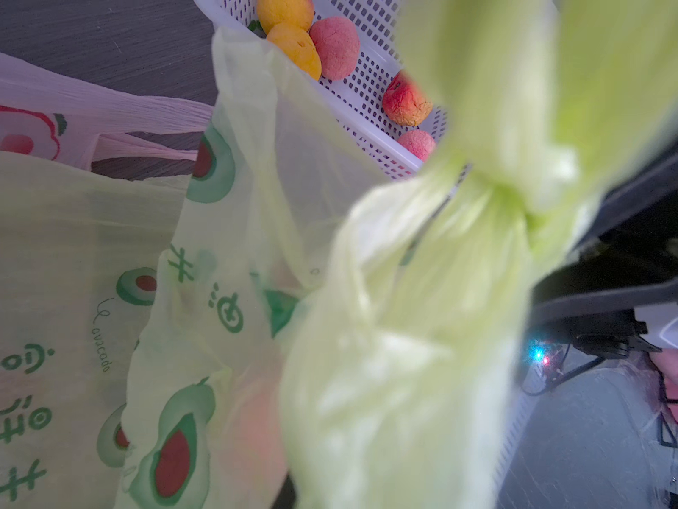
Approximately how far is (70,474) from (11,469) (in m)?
0.030

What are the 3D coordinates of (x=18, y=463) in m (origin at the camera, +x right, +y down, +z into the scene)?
(-0.191, 0.116, 0.162)

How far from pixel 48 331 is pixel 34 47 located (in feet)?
0.763

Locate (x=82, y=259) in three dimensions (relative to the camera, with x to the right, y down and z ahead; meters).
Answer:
(-0.178, 0.003, 0.187)

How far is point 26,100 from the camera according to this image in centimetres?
17.2

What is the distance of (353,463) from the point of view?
0.065m

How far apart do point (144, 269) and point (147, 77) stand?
189mm

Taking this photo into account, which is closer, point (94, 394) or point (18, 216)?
point (18, 216)

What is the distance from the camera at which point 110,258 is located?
198mm

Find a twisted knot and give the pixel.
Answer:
(499, 194)

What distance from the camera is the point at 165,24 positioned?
285 mm

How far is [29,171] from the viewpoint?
166 millimetres

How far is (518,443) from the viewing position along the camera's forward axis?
1.409 feet

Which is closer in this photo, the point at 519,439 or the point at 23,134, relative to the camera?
the point at 23,134

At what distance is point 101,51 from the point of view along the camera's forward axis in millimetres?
251

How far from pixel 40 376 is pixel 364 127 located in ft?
0.950

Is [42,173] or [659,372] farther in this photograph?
[659,372]

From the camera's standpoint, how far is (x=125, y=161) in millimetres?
237
